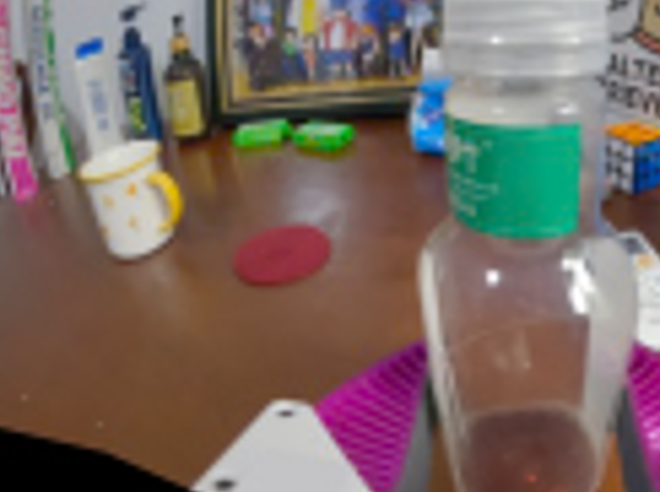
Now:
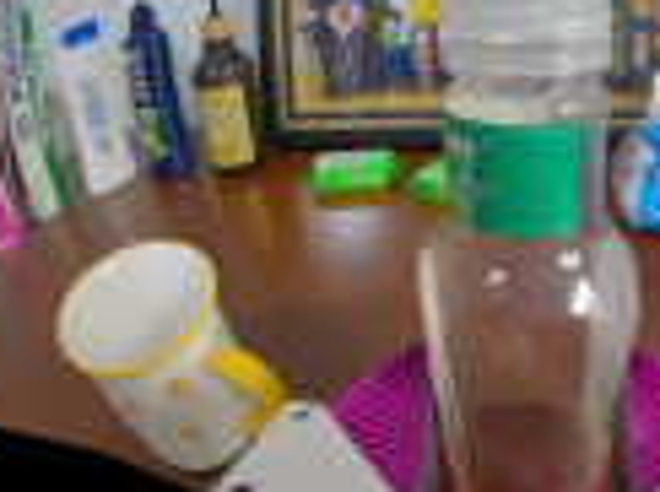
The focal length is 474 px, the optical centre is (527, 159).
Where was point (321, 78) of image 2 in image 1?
[247, 76]
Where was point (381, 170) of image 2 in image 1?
[276, 131]
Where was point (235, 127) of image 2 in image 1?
[190, 109]
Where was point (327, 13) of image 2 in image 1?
[250, 32]
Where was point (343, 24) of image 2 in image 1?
[260, 39]
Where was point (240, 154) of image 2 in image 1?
[194, 127]
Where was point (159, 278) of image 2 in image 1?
[134, 160]
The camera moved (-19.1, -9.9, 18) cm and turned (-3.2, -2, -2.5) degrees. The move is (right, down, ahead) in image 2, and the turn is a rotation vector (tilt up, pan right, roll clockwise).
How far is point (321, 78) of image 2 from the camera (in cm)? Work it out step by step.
Same point in image 1: (247, 76)
Lens distortion: too large to triangulate
Depth ≈ 48.3 cm
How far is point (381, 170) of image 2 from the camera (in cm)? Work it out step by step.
Same point in image 1: (276, 131)
Lens distortion: too large to triangulate
Depth ≈ 42.5 cm
